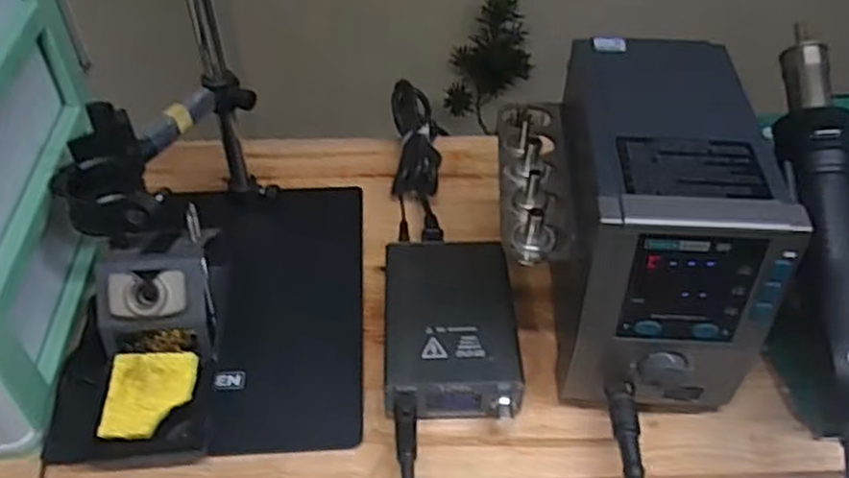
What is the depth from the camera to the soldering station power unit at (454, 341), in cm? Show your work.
Edge pixels: (454, 242), (454, 417)
Actual size across the view ≈ 12.1 cm
Size in pixels = 417 - 242 = 175 px
Focal length ≈ 710 px
Depth = focal length × actual size / size in pixels = 710 × 12.1 / 175 = 49.1 cm
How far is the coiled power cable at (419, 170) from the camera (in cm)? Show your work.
Edge pixels: (405, 79), (406, 241)
Actual size across the view ≈ 14.0 cm
Size in pixels = √((406 - 405)² + (241 - 79)²) = 162 px
Depth = focal length × actual size / size in pixels = 710 × 14.0 / 162 = 61.4 cm
